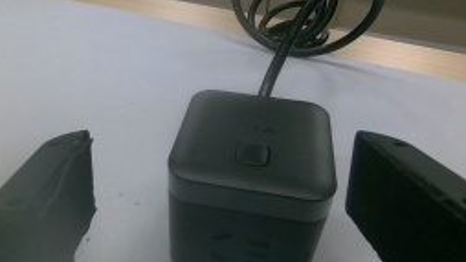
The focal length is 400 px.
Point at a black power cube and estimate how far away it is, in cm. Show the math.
Location: (252, 158)
Endpoints: (170, 170), (328, 202)
Size in the image = sqrt((328 - 170)^2 + (202 - 170)^2) = 161 px
True size: about 5.4 cm
Depth = focal length * true size / size in the image = 400 * 5.4 / 161 = 13.4 cm
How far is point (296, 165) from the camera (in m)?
0.141
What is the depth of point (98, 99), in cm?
27.4
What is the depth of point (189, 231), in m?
0.154
